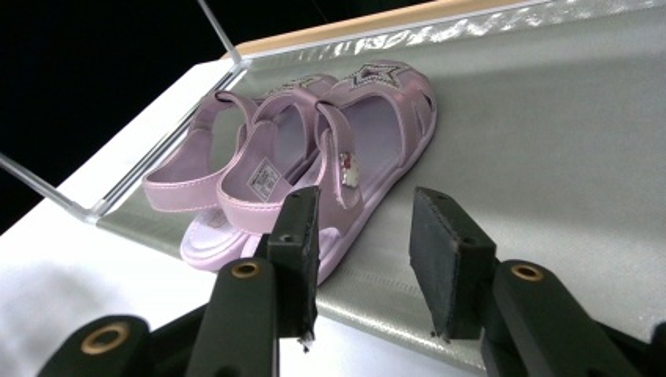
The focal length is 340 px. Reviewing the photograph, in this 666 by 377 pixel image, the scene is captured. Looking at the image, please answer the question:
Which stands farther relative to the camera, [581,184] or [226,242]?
[226,242]

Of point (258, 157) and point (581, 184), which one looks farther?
point (258, 157)

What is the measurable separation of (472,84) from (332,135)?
132mm

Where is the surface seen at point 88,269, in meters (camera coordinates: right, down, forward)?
(-0.205, 0.068, 0.284)

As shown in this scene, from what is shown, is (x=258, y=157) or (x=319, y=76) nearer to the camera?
(x=258, y=157)

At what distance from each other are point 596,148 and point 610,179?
0.02 m

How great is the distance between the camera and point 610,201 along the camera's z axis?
143mm

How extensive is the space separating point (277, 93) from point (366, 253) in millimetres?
96

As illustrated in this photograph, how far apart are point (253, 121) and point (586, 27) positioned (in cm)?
22.1

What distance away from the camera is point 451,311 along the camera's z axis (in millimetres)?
77

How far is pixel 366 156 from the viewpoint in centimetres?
22.4

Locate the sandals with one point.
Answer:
(314, 150)

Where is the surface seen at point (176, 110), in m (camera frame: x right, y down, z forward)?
(-0.206, -0.102, 0.450)

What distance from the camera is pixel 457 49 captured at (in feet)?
0.87

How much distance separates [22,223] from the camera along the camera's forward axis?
41.4cm

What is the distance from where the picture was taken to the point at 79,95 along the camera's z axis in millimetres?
738

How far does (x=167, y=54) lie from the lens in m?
0.85

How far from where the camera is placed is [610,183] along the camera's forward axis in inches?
5.83
